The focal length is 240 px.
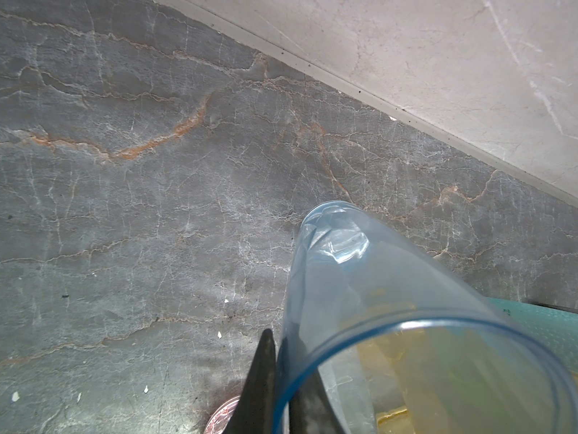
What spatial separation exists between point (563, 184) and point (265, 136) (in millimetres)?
429

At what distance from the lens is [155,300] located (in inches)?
6.95

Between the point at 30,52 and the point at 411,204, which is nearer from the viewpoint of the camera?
the point at 30,52

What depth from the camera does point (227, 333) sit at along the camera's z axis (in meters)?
0.194

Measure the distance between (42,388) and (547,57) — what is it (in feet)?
1.336

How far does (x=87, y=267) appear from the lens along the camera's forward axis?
6.39 inches

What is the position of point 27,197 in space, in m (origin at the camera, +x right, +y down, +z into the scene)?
(-0.166, -0.012, 0.151)

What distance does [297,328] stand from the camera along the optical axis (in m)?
0.088

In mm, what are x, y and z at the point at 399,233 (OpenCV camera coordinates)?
(110, 15, 246)

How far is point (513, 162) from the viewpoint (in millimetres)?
310

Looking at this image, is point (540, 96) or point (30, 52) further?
point (540, 96)

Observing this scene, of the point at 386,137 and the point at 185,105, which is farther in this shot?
the point at 386,137

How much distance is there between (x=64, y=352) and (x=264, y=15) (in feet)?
0.883

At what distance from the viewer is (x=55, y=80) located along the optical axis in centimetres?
15.3

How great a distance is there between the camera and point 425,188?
0.862 feet

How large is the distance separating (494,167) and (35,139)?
442 millimetres

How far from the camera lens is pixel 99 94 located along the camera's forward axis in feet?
0.531

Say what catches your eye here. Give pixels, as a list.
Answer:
- blue glass (370, 300)
